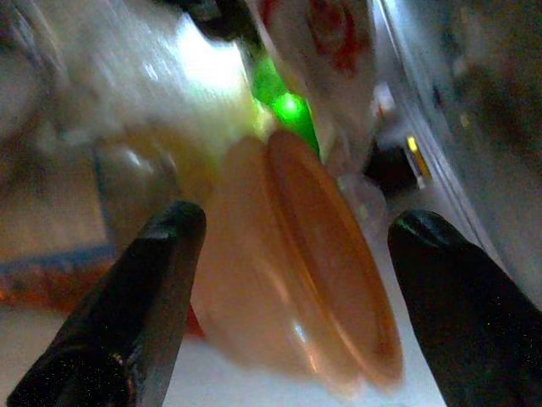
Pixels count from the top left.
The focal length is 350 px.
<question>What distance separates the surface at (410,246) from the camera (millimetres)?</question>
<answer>91 mm.</answer>
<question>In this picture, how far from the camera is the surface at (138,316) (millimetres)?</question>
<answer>61 mm.</answer>
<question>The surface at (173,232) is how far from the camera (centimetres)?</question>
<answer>8.0 cm.</answer>
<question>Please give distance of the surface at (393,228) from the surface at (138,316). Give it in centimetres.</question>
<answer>7.2 cm.</answer>
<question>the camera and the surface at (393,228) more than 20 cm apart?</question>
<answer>Nope.</answer>
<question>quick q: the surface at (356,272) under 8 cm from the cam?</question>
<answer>Nope.</answer>
